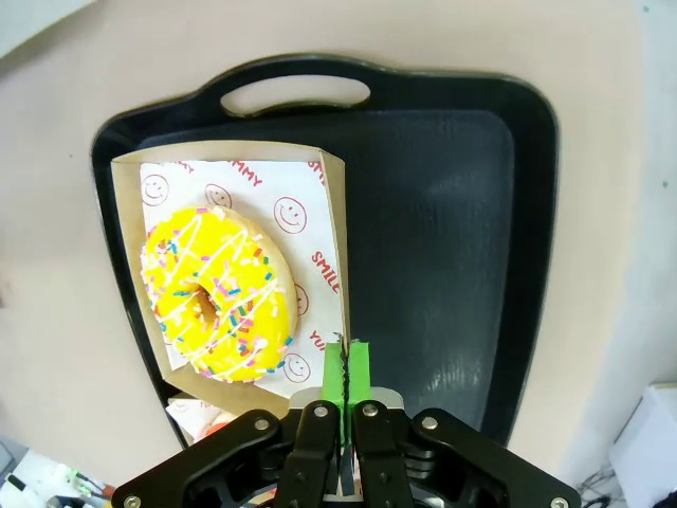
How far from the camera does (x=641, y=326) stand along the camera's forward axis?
3.640 ft

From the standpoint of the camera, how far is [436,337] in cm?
25.4

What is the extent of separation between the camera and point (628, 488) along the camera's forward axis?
1.170m

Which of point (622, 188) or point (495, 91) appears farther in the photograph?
point (622, 188)

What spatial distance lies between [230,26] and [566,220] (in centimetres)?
24.2

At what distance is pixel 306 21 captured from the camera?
0.625ft

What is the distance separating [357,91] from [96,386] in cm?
39.2

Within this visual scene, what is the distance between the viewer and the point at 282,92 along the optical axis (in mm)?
204

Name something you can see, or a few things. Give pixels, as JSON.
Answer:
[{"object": "yellow donut", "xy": [219, 293]}]

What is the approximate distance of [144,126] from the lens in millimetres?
213

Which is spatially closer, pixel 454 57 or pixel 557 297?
pixel 454 57

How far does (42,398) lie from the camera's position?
15.47 inches

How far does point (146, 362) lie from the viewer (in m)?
0.272

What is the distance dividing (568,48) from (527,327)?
175mm

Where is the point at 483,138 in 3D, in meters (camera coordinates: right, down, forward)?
(0.082, -0.071, 0.201)

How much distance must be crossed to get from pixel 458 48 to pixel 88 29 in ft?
0.847

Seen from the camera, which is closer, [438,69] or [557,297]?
[438,69]

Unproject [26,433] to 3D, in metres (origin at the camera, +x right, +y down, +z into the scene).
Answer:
(-0.554, 0.303, 0.465)
